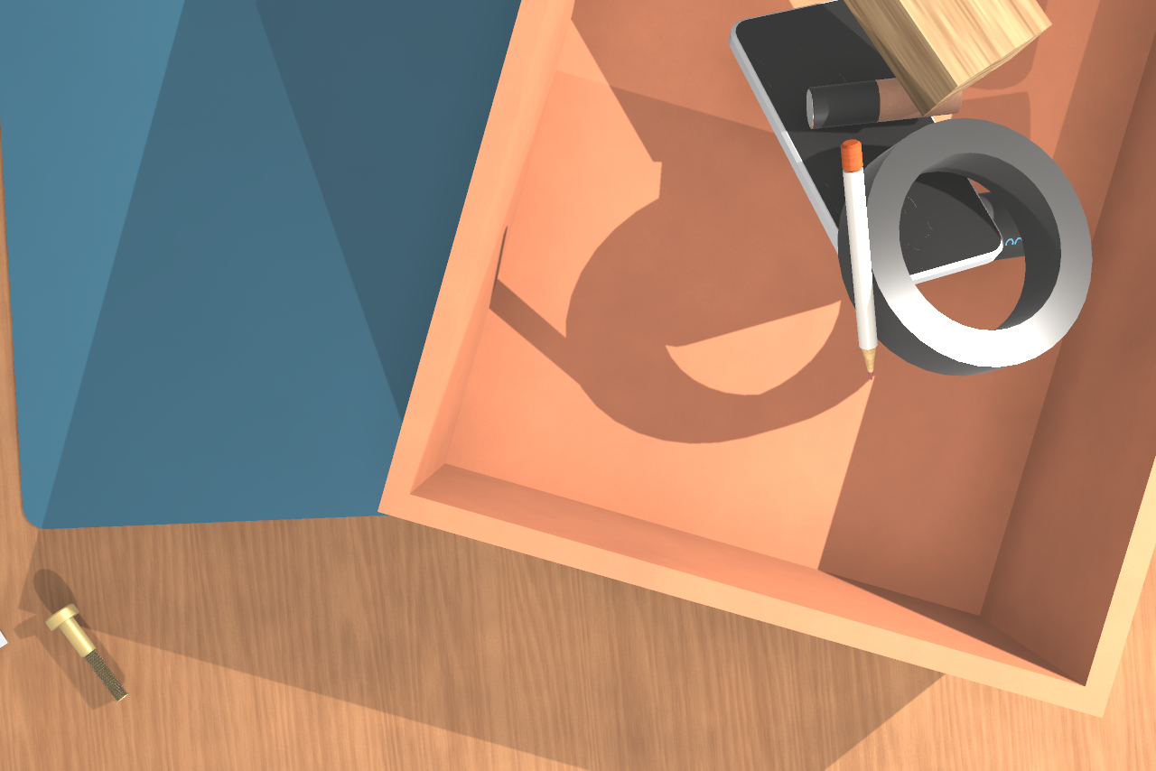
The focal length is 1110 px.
depth of the bolt at (85, 648)
Approximately 55 centimetres.
Which of the two, the point at (637, 692) or the battery at (866, 104), is further from the camera?
The point at (637, 692).
Work out how far the pen at (860, 249) is from the camera's viewpoint.
Approximately 44 centimetres.
How far away from the viewer does the point at (860, 535) sit?
Approximately 56 centimetres.
Which object has the greater depth, the point at (320, 702) or the point at (1064, 238)?
The point at (320, 702).
